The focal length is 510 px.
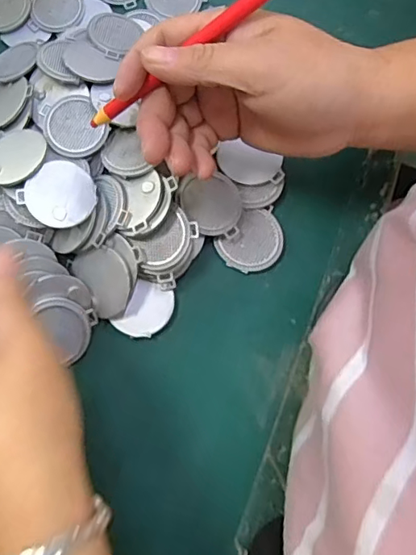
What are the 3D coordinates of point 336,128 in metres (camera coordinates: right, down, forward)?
(0.059, -0.072, 0.251)

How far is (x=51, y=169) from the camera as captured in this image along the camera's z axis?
0.926 feet

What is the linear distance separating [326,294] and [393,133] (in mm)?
108

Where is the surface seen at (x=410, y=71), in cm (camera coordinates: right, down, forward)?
(9.1, -9.6, 24.3)

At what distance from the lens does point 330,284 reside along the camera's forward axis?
341 mm

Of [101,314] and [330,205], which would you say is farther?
[330,205]

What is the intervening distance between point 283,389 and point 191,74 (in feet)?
0.610

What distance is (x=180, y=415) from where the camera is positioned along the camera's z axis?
0.318 meters

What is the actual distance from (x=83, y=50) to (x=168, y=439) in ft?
0.759

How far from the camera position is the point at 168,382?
1.044 ft

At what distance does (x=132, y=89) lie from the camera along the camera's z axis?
0.782 ft

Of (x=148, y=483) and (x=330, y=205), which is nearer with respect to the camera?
(x=148, y=483)

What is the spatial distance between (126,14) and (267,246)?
0.186m

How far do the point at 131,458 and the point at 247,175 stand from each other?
6.74 inches

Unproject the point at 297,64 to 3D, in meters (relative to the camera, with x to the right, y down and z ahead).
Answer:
(0.039, -0.093, 0.221)

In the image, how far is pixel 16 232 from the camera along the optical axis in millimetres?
288

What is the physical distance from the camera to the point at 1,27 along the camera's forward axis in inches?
12.44

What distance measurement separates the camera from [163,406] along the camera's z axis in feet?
1.039

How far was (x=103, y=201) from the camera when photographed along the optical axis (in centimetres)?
29.5

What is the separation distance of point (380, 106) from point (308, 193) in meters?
0.105
